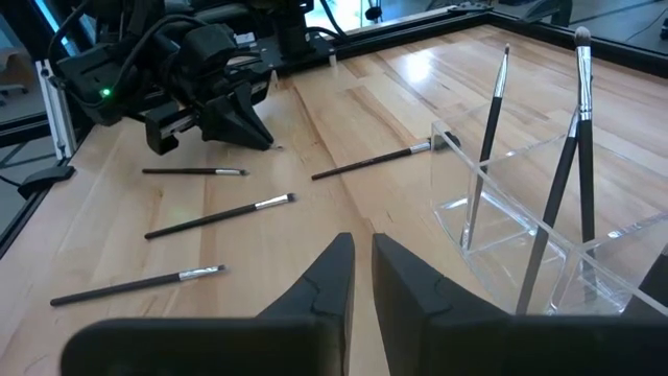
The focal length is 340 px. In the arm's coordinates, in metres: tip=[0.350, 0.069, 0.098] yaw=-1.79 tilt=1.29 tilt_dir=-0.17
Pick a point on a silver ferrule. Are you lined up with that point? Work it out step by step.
Silver ferrule: at (193, 273)
Where the gripper would land, going straight down: below the image
Offset right in the image ≈ -0.139 m
Offset up in the image ≈ 0.095 m
Image right, in the arm's axes = (cos(yaw), sin(yaw)) = (cos(-1.79), sin(-1.79)) = (-0.217, -0.976)
Image up, in the arm's axes = (-sin(yaw), cos(yaw)) = (0.976, -0.217)
Move = offset right · image right + offset up · image up = -0.139 · (-0.217, -0.976) + 0.095 · (0.976, -0.217) = (0.123, 0.115) m
New position = tip + move = (0.350, 0.069) + (0.123, 0.115) = (0.473, 0.184) m
Distance to move = √(0.123² + 0.115²) = 0.168 m
Lined up (within 0.02 m)? 0.168 ≥ 0.02, so no
